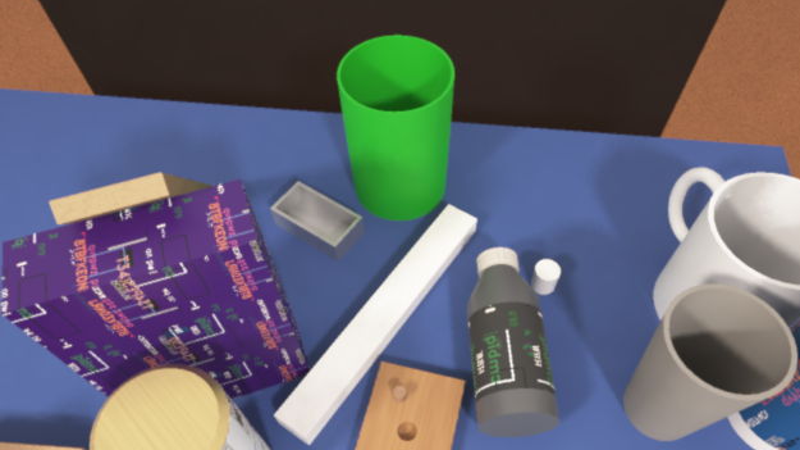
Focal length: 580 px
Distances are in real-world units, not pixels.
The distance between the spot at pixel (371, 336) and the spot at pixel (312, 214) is 5.2 inches.
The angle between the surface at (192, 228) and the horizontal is 0°.
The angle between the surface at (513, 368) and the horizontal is 7°.
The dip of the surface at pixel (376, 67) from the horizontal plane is 89°.
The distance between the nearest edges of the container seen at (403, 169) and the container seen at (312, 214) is 0.7 inches.
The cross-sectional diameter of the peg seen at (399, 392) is 0.3 inches.
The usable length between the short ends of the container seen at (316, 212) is 2.4 inches.
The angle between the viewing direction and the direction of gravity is 37°.
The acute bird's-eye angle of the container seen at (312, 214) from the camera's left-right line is 35°.
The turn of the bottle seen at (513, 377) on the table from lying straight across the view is 89°.
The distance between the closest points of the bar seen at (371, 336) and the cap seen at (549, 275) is 2.4 inches.
